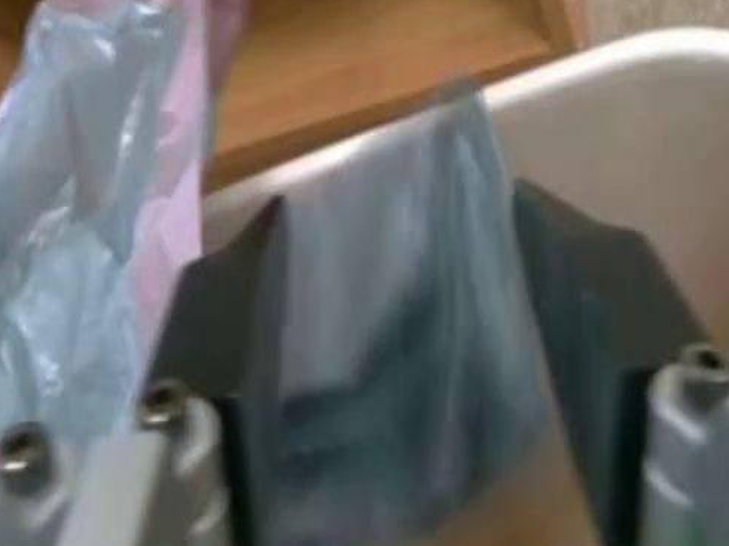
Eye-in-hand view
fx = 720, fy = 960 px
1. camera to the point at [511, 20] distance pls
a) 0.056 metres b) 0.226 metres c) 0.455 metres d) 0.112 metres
c) 0.455 metres
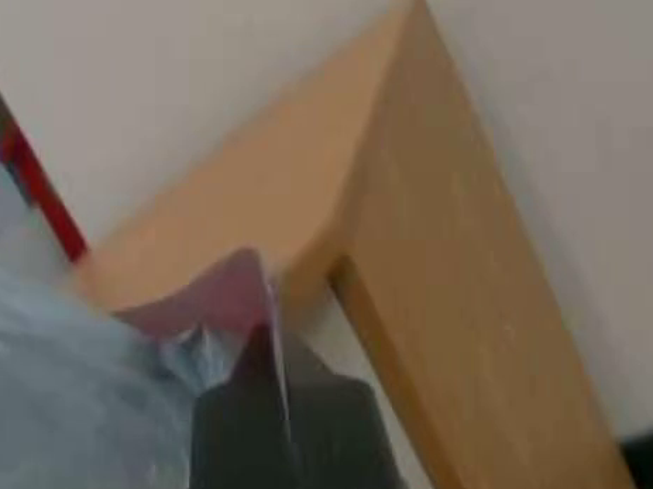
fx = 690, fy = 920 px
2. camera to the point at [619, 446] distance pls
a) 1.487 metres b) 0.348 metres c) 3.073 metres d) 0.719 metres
d) 0.719 metres
